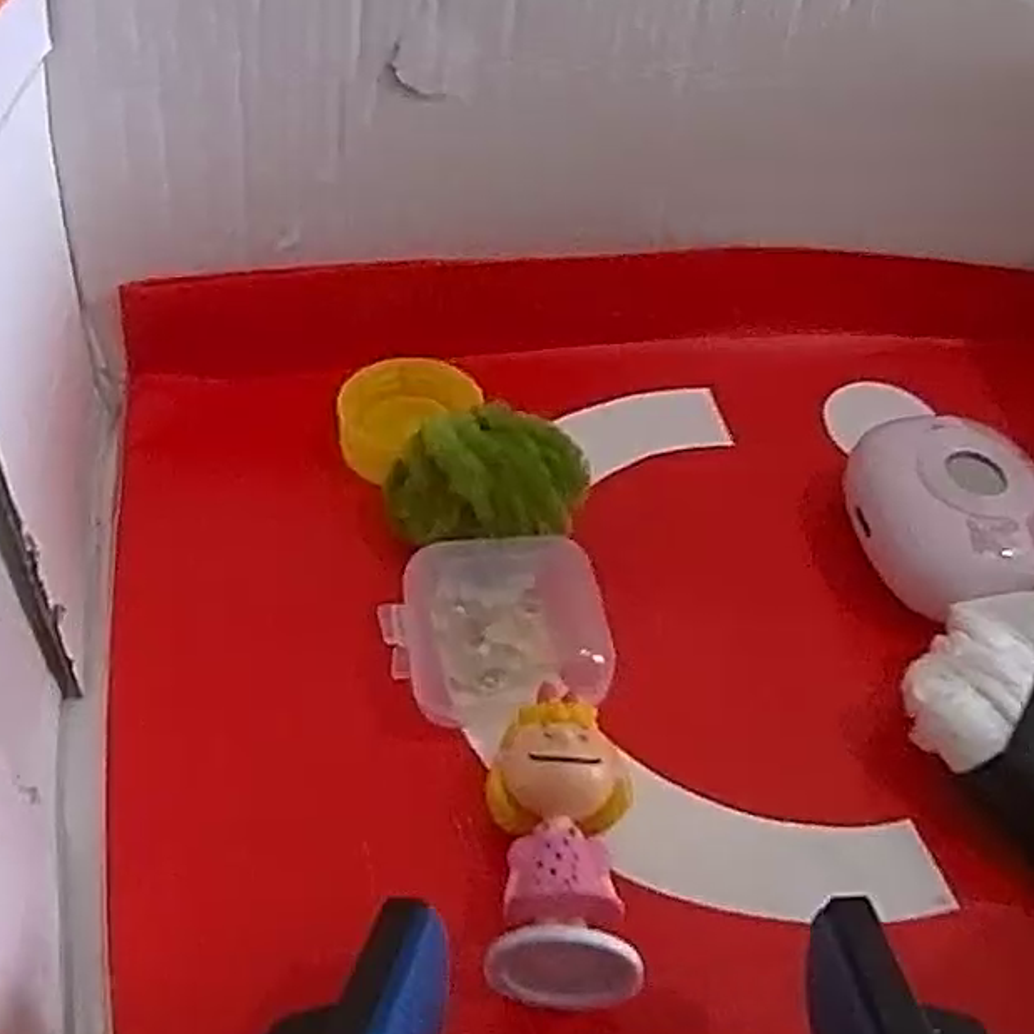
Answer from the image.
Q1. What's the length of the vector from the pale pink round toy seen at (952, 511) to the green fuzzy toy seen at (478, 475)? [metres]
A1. 0.093 metres.

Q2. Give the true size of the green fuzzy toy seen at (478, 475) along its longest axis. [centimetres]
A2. 3.7 centimetres.

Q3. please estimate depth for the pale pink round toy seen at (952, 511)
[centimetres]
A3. 19.6 centimetres.

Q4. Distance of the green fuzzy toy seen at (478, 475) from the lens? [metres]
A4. 0.179 metres.

